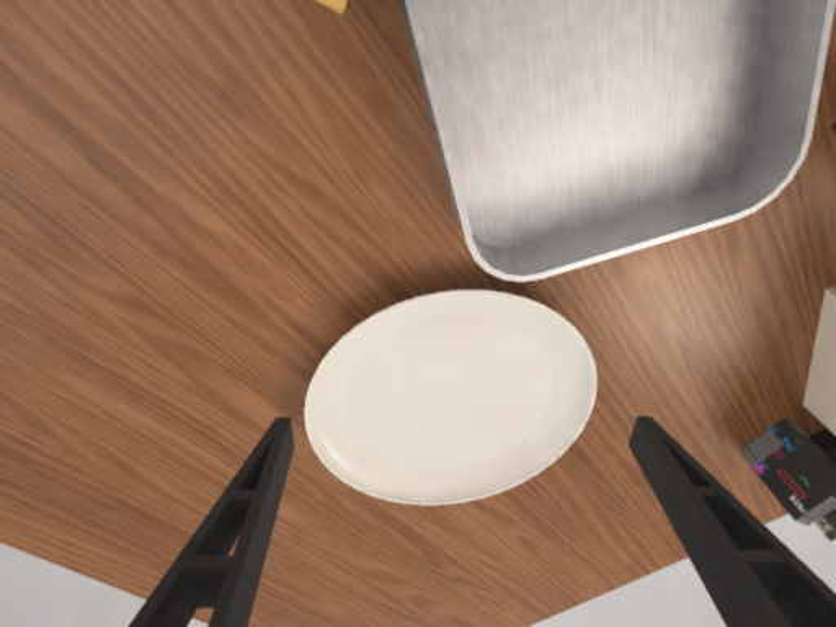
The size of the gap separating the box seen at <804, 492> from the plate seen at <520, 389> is 6 in.
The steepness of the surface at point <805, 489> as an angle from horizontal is 90 deg.
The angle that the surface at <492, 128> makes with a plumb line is 90 deg.
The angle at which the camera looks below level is 55 deg.
